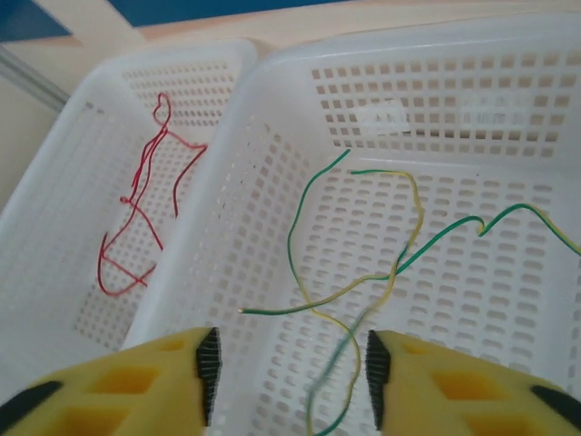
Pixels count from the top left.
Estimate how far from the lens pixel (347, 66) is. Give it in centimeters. Maybe 25.5 cm.
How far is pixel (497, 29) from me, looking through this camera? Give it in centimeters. Depth: 20.0 cm.
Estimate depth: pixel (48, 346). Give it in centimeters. Maybe 36.5 cm.
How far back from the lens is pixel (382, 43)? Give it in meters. The depth is 0.236 m.
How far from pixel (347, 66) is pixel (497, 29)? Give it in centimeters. Around 9.4 cm, point to point.
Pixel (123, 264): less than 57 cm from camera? Yep
